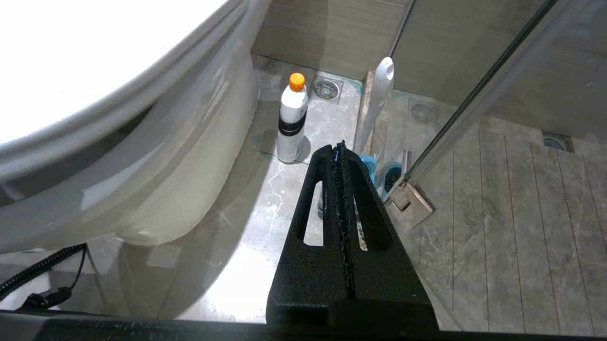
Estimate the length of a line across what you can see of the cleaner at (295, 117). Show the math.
Actual size ≈ 6.0 cm
Endpoints: (279, 116), (305, 119)
Size in pixels = √((305 - 279)² + (119 - 116)²) = 26 px
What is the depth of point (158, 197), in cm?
46.9
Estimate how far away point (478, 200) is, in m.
0.766
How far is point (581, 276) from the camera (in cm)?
68.6
